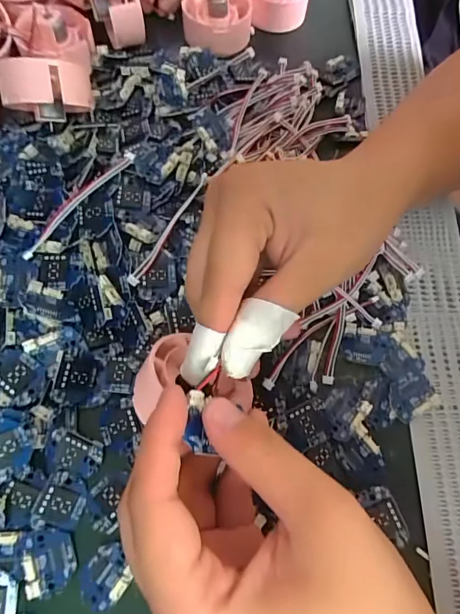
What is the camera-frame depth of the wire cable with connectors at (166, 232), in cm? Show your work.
Edges: (207, 178), (130, 284)
True size across the line of sight: about 7.9 cm
Size in the image = sqrt((207 - 130)^2 + (284 - 178)^2) = 131 px
Focal length: about 410 px
Distance = focal length * true size / size in the image = 410 * 7.9 / 131 = 24.7 cm
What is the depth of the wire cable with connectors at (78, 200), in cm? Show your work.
Edges: (22, 256), (132, 153)
True size across the line of sight: about 8.8 cm
Size in the image = sqrt((132 - 22)^2 + (256 - 153)^2) = 151 px
Distance = focal length * true size / size in the image = 410 * 8.8 / 151 = 23.9 cm
